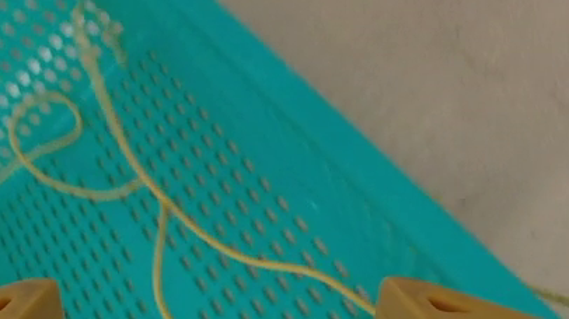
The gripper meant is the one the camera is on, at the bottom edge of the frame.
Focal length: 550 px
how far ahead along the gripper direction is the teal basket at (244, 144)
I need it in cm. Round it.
~20 cm

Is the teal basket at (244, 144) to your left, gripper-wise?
no

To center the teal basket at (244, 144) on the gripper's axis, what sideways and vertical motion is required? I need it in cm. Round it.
right: 1 cm / down: 9 cm

